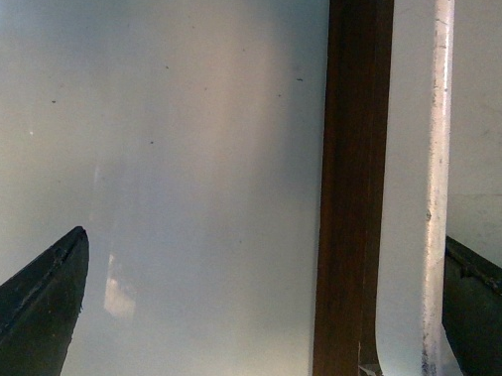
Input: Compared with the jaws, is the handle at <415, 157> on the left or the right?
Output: Right
